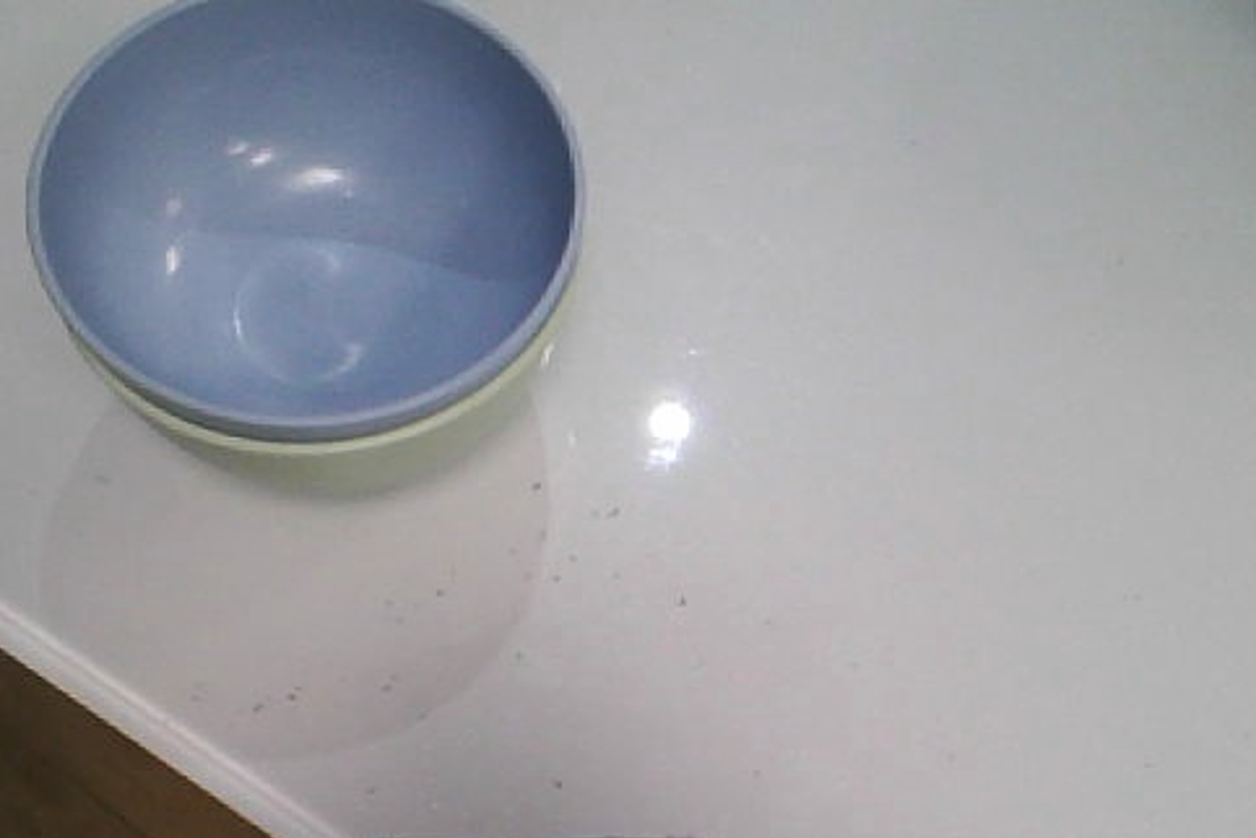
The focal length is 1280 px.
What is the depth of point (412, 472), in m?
0.333
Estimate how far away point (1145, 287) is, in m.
0.391
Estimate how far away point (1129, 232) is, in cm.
40.0
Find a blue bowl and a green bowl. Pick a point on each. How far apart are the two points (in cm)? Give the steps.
Blue bowl: at (308, 209), depth ≈ 37.2 cm
Green bowl: at (313, 435), depth ≈ 29.6 cm
Difference in the image plane ≈ 7.6 cm
Depth difference = 37.2 - 29.6 = 7.6 cm
Distance = √(difference in the image plane² + depth difference²) = √(7.6² + 7.6²) = 10.7 cm
